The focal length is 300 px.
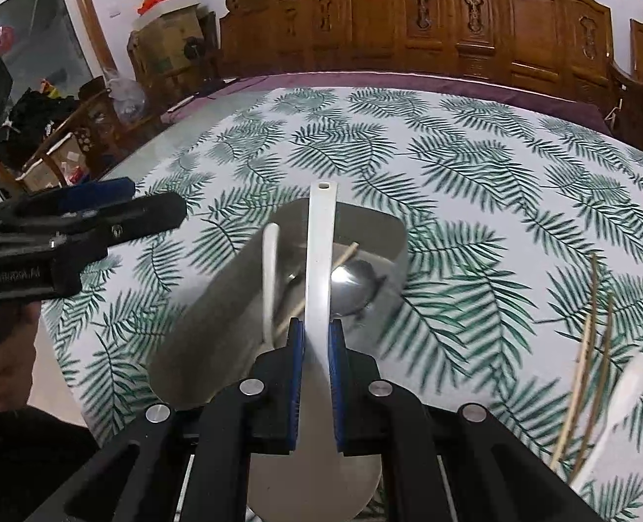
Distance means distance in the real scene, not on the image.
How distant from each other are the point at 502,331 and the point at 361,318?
11.6 centimetres

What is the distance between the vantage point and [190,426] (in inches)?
2.68

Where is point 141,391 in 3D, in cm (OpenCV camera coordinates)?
(-16.5, 12.1, 22.6)

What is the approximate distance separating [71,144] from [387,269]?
1.654 metres

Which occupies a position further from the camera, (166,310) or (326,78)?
(326,78)

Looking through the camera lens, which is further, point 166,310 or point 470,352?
point 166,310

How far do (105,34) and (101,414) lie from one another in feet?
7.750

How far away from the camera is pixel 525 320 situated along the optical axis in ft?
0.676

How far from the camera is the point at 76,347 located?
0.893ft

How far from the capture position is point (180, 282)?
312 millimetres

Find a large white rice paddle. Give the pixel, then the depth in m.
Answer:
(320, 257), 0.133 m

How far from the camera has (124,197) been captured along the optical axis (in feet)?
0.605

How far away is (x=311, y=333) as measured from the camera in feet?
0.401

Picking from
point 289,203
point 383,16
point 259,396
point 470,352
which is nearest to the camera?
point 259,396

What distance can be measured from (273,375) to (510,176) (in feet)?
1.259

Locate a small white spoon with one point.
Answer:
[622,405]

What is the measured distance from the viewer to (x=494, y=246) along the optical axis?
0.864 feet

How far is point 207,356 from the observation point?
0.767ft

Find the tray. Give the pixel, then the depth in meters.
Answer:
[209, 316], 0.229 meters

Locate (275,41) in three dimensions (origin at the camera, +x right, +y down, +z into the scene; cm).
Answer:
(-24.9, -120.7, 133.6)
